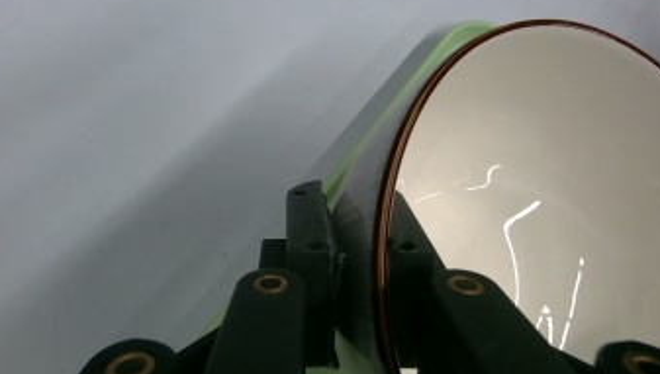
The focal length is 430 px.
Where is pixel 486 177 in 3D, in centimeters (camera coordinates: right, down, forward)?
(5.5, -0.3, 15.4)

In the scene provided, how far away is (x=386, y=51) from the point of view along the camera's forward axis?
0.219m

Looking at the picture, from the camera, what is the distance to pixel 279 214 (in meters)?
0.168

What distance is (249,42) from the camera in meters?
0.192

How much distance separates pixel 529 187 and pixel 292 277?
0.390 ft

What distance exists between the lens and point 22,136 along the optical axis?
14.4 cm

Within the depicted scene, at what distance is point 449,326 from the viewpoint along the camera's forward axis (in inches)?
2.38

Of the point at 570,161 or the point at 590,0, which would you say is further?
the point at 590,0

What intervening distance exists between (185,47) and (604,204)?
175 millimetres

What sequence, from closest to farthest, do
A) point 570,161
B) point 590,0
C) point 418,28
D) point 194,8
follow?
point 570,161 → point 194,8 → point 418,28 → point 590,0

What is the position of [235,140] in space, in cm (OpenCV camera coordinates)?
(-3.9, -1.9, 17.3)

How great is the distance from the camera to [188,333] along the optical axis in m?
0.142

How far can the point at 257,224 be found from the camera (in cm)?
16.4

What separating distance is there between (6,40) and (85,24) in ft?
0.093

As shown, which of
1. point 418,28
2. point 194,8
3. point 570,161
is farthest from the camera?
point 418,28

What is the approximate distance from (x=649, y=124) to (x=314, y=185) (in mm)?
117

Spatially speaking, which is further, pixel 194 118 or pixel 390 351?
pixel 194 118

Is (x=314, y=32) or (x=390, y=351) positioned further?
(x=314, y=32)

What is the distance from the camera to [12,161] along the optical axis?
5.52 inches

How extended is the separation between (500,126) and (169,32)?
0.451 feet

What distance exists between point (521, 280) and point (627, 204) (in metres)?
0.045

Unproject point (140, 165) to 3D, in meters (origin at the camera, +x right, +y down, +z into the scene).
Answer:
(-0.072, -0.008, 0.156)

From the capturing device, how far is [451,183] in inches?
5.94
